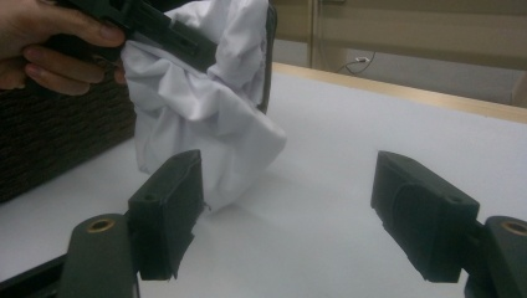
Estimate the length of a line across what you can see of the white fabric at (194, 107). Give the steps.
Physical size ≈ 10.7 cm
Opposite edges: (137, 115), (260, 98)
Size in the image = √((260 - 137)² + (115 - 98)²) = 124 px
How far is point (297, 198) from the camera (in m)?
0.287
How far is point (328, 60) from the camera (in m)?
2.158
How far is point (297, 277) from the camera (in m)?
0.218
